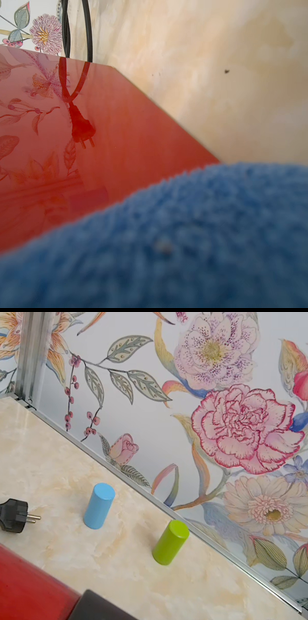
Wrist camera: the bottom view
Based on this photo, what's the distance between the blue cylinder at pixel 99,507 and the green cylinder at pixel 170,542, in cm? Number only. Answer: 10.3
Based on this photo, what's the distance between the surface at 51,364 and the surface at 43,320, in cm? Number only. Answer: 7.7
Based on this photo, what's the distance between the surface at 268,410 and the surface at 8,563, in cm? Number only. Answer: 41.7
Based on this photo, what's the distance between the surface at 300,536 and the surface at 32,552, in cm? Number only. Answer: 40.7
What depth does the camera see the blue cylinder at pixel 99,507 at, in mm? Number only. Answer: 384
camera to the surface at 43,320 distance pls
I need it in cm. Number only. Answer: 54.7
